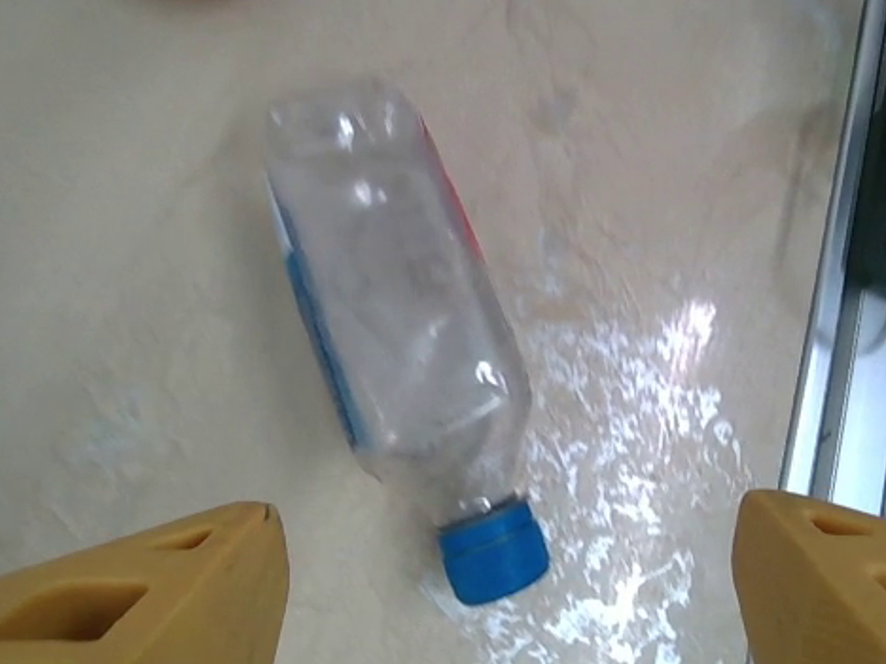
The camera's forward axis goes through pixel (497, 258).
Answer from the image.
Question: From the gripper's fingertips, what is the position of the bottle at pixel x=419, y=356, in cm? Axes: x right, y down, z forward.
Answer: [-2.4, -0.6, 12.0]

